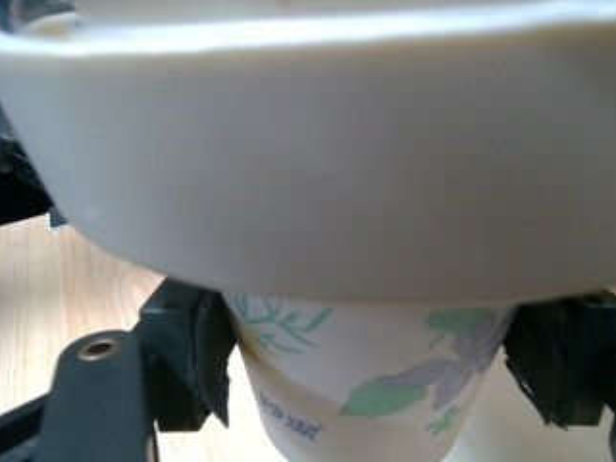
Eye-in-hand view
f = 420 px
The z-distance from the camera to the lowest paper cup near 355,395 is 7.1 centimetres.
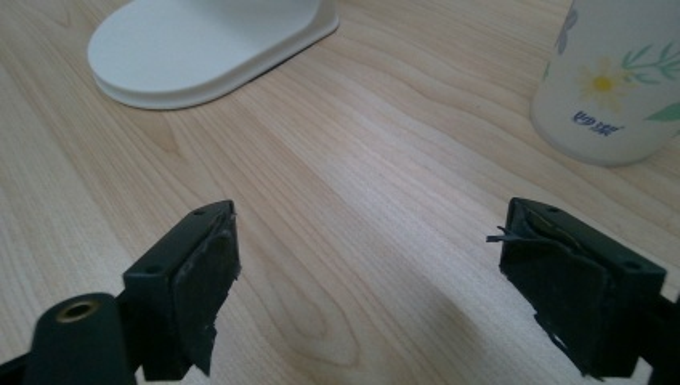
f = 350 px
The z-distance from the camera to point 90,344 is 5.1 centimetres.
